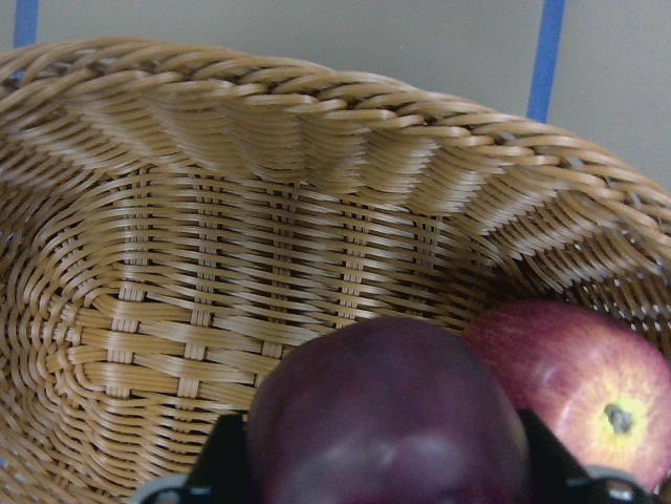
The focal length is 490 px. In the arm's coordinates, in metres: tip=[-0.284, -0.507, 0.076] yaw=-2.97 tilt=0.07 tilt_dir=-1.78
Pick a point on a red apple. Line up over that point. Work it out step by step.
Red apple: at (587, 378)
Where the gripper would land: (360, 370)
Error right in the image ~ 0.069 m
Error up in the image ~ 0.016 m
Image right, in the arm's axes = (cos(yaw), sin(yaw)) = (cos(-2.97), sin(-2.97)) = (-0.985, -0.171)
Image up, in the arm's axes = (-sin(yaw), cos(yaw)) = (0.171, -0.985)
Move = error right * image right + error up * image up = 0.069 * (-0.985, -0.171) + 0.016 * (0.171, -0.985) = (-0.065, -0.028) m
Target = tip + move = (-0.284, -0.507) + (-0.065, -0.028) = (-0.349, -0.535) m
Distance to move = sqrt((-0.065)**2 + (-0.028)**2) = 0.071 m
Lined up before the move (within 0.02 m)? 0.071 >= 0.02, so no
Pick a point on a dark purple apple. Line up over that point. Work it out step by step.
Dark purple apple: at (387, 415)
Where the gripper would land: (360, 370)
Error right in the image ~ 0.000 m
Error up in the image ~ 0.022 m, ignoring height (the point only appears below the landing spot because of the viewpoint)
Image right, in the arm's axes = (cos(yaw), sin(yaw)) = (cos(-2.97), sin(-2.97)) = (-0.985, -0.171)
Image up, in the arm's axes = (-sin(yaw), cos(yaw)) = (0.171, -0.985)
Move = error right * image right + error up * image up = 0.000 * (-0.985, -0.171) + 0.022 * (0.171, -0.985) = (0.004, -0.022) m
Target = tip + move = (-0.284, -0.507) + (0.004, -0.022) = (-0.280, -0.529) m
Distance to move = sqrt(0.004**2 + (-0.022)**2) = 0.022 m
Lined up before the move (within 0.02 m)? 0.022 >= 0.02, so no
